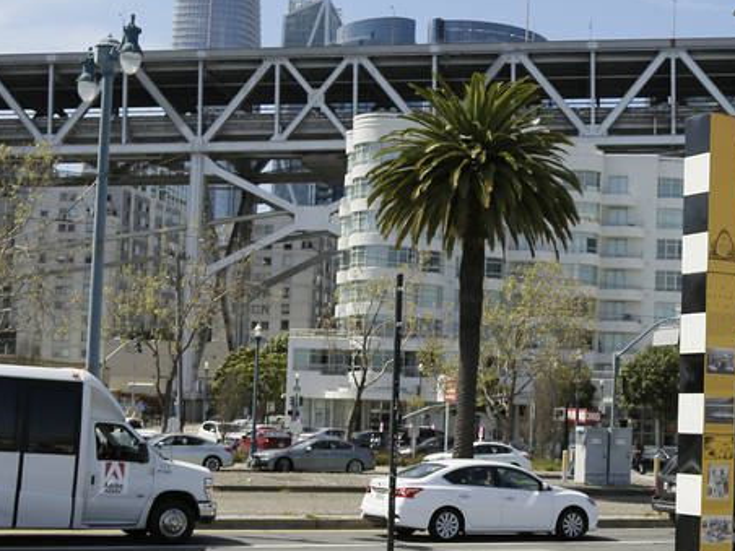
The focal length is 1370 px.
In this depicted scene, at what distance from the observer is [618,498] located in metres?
37.7

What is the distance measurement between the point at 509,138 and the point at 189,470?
1692 cm

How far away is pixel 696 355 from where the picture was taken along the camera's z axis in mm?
9492

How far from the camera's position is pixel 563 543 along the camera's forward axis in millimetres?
24625

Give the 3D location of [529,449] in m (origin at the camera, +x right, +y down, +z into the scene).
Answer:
(8.82, 9.49, 73.83)

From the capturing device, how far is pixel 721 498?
940 cm

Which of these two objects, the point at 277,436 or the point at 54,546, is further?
the point at 277,436

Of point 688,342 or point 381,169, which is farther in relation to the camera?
point 381,169

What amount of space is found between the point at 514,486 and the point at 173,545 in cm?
641

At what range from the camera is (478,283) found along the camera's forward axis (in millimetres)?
36554

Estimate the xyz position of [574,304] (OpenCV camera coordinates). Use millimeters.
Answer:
(10117, 1419, 66152)

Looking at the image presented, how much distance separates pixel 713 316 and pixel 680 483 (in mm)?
1210

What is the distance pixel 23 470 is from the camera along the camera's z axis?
2148cm

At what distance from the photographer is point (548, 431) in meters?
73.3

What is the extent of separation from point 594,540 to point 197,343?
47.6 m

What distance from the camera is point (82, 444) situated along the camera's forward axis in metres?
21.9

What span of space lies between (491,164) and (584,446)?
9896 mm

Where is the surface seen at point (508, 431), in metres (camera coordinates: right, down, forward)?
(7.40, 8.21, 71.34)

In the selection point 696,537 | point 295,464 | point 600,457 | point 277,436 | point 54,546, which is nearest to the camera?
point 696,537

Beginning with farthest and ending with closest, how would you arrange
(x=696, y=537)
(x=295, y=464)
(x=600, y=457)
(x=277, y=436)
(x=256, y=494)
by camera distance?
(x=277, y=436)
(x=295, y=464)
(x=600, y=457)
(x=256, y=494)
(x=696, y=537)

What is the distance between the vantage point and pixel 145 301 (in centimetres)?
5733

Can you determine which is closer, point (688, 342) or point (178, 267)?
point (688, 342)

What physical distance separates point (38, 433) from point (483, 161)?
17.6m
